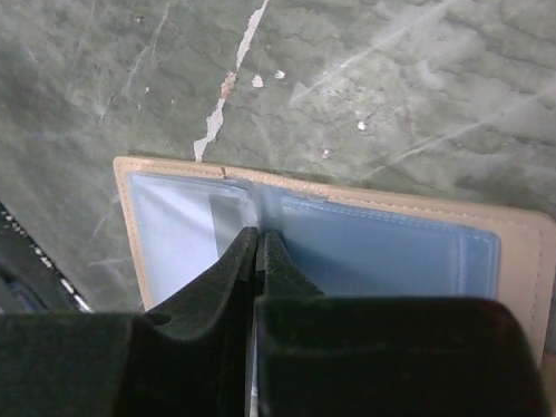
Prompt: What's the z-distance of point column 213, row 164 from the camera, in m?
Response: I'd say 0.158 m.

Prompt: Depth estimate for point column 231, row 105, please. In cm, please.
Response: 14.2 cm, roughly.

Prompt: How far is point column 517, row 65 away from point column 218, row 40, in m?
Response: Around 0.085 m.

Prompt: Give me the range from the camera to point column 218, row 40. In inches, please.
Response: 5.3 in from the camera.

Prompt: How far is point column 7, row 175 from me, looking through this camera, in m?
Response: It's about 0.264 m away.

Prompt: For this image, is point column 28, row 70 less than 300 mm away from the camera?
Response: yes

